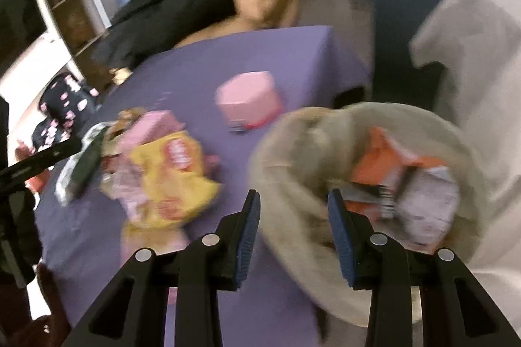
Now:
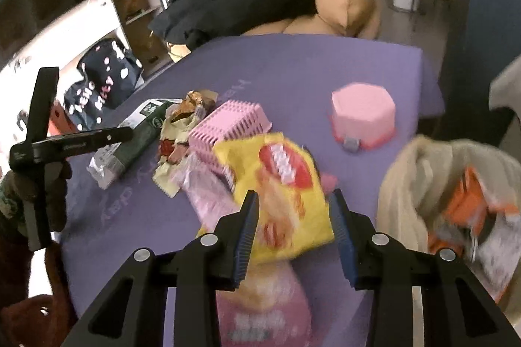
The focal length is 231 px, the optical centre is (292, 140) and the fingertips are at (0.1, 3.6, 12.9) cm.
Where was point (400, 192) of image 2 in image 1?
[261, 162]
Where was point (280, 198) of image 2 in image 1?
[176, 181]
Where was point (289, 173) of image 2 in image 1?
[184, 161]
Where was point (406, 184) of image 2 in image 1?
[276, 154]
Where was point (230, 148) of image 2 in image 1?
[141, 150]
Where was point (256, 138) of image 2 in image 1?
[163, 138]
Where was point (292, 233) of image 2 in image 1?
[185, 206]
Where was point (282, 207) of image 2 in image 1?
[177, 188]
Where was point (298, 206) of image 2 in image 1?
[190, 185]
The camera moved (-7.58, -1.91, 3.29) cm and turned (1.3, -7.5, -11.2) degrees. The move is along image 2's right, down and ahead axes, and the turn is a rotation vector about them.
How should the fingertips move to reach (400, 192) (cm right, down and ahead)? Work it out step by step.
Same point in image 1: (261, 162)
Lens distortion: too large to triangulate
Depth by eye ~ 14.5 cm
Right of the camera ~ 7.5 cm
Down from the camera ~ 3.7 cm
Offset = (right, down, depth) - fingertips = (7.5, 3.7, 14.5) - (0.1, 3.6, 12.9) = (7.4, 0.1, 1.6) cm
Between the fingers? no
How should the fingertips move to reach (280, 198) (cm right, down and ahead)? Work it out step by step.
Same point in image 1: (176, 181)
Lens distortion: too large to triangulate
Depth by eye ~ 15.8 cm
Right of the camera = (x - centre x) * depth / focal length = (280 - 292) * 15.8 / 231 = -0.8 cm
Down from the camera = (y - centre y) * depth / focal length = (198 - 140) * 15.8 / 231 = 4.0 cm
Offset = (right, down, depth) - fingertips = (-0.8, 4.0, 15.8) - (0.1, 3.6, 12.9) = (-0.9, 0.4, 2.9) cm
Between the fingers? no
